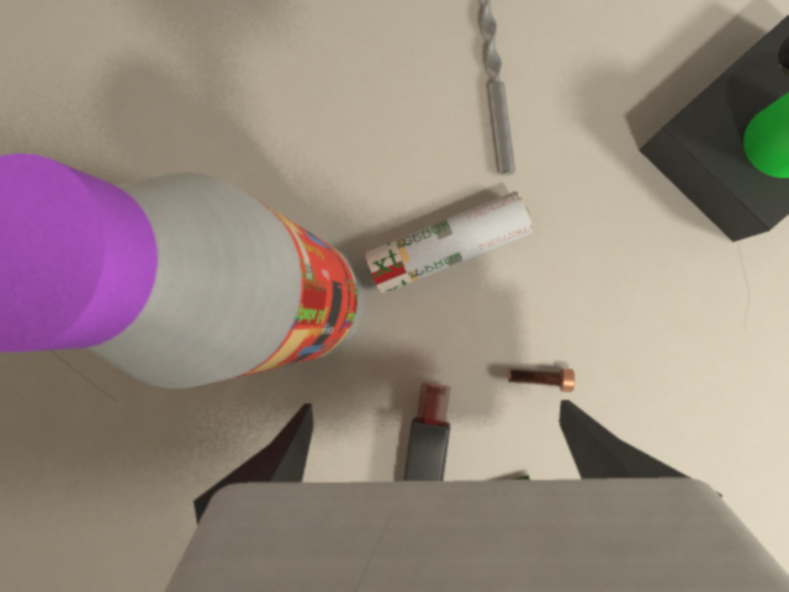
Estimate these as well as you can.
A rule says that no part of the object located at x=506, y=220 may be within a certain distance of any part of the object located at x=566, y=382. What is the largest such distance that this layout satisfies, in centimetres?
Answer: Approximately 4.7 centimetres
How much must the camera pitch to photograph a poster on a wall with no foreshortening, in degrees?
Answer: Approximately 82 degrees
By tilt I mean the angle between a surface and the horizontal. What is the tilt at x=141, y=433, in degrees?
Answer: Approximately 0 degrees
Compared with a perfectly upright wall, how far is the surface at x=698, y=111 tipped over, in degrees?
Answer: Approximately 90 degrees
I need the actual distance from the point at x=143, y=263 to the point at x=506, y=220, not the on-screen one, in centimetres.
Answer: Approximately 14.0 centimetres
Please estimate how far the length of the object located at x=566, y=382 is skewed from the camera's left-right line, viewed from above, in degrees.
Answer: Approximately 4 degrees
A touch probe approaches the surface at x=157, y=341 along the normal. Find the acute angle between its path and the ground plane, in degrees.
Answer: Approximately 24 degrees
